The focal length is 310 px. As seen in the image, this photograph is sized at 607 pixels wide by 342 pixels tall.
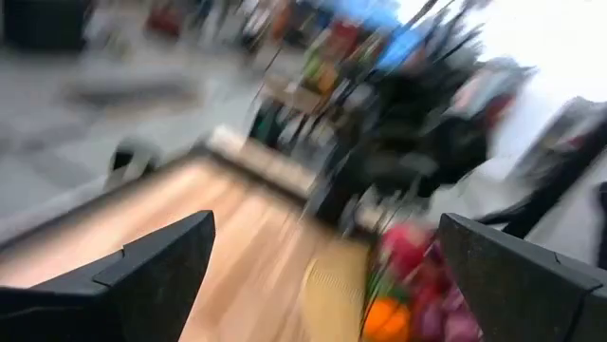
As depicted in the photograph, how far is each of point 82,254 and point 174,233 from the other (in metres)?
0.461

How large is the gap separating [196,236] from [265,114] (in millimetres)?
2170

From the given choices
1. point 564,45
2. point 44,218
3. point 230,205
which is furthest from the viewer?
point 564,45

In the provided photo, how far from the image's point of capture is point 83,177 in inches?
69.28

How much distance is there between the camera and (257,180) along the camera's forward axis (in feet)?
2.561

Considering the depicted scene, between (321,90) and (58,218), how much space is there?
1696mm

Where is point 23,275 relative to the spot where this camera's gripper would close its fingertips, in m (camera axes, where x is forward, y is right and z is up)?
(0.269, -0.362, -0.107)

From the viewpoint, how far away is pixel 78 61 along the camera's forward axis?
3030 mm

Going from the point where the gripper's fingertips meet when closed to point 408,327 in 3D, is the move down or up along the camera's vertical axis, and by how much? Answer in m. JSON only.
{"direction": "down", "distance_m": 0.215}

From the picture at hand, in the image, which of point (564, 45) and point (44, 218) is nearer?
point (44, 218)

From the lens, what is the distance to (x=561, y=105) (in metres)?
4.018

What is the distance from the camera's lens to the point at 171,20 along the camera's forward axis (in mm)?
4626

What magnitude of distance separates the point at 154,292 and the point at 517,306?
8.6cm

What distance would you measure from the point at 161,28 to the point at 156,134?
3046mm

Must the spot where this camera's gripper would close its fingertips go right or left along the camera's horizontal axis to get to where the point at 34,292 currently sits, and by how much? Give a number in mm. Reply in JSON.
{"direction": "left", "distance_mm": 48}

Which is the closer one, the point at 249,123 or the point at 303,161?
the point at 303,161

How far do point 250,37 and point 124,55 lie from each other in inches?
88.10

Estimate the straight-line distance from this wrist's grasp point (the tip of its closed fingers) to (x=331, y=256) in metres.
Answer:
0.563

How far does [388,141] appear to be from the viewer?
0.437 m

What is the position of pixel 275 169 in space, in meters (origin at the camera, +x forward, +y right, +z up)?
(0.856, -0.083, 0.011)

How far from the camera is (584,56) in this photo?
3.790 meters

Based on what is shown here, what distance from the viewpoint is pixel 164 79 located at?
3.556m

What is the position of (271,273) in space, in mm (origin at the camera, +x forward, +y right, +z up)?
(547, -60, -177)

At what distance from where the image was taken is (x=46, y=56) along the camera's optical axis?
2.703 meters

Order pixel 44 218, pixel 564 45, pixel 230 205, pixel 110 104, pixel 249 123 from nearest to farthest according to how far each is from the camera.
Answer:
pixel 44 218 < pixel 230 205 < pixel 110 104 < pixel 249 123 < pixel 564 45

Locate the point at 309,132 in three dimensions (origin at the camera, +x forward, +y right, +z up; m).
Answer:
(2.870, 0.039, 0.380)
